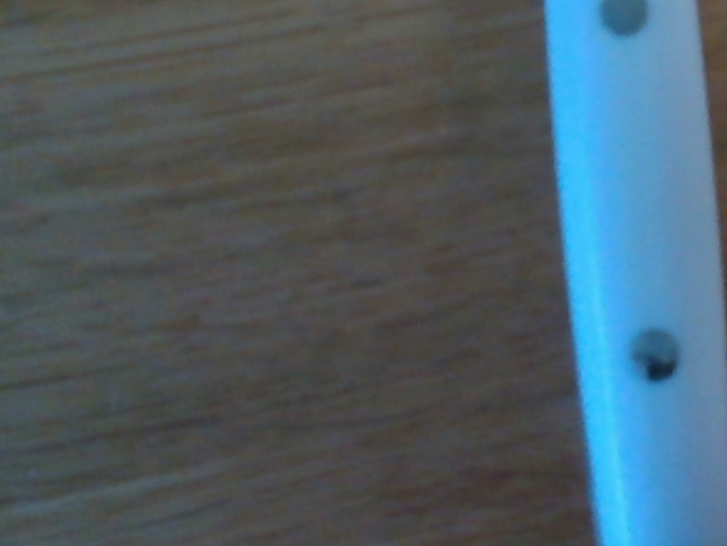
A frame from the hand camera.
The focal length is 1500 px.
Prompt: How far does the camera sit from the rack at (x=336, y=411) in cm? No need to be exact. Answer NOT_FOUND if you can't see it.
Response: NOT_FOUND

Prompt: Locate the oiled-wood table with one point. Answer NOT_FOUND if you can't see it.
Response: (x=97, y=179)

